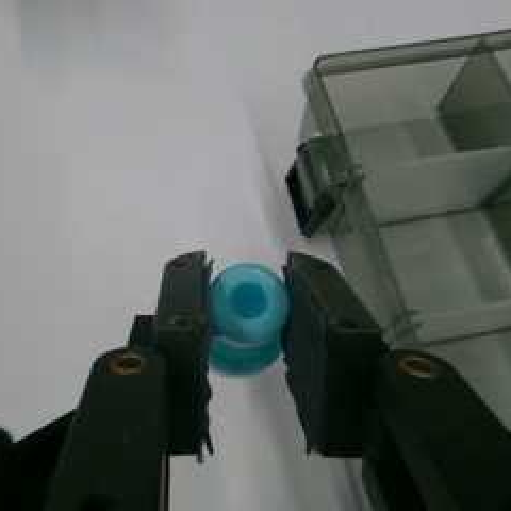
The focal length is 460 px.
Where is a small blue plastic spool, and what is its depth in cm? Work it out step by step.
Location: (248, 318)
Endpoints: (249, 262), (249, 375)
Apparent size = 375 - 262 = 113 px
Actual size ~ 2.4 cm
Depth = focal length * actual size / apparent size = 460 * 2.4 / 113 = 9.8 cm
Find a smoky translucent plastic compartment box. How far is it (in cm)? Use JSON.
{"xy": [495, 203], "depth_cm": 17.5}
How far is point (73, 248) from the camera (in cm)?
18.2
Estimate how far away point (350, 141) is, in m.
0.198
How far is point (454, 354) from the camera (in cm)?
16.1
